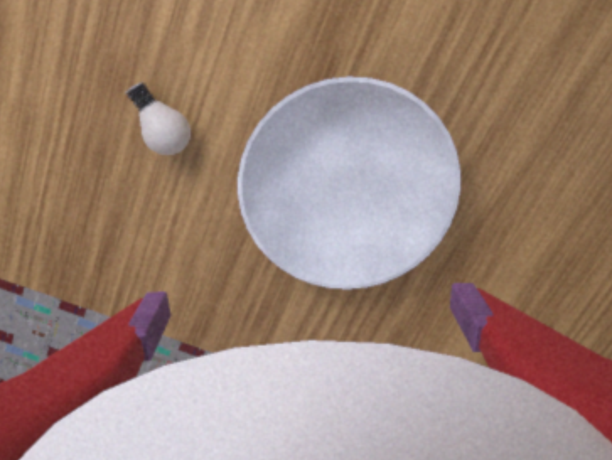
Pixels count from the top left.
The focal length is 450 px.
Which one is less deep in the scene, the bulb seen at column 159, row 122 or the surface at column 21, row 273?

the bulb seen at column 159, row 122

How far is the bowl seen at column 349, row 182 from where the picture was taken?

35.6cm

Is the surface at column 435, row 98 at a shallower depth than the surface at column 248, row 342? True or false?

true

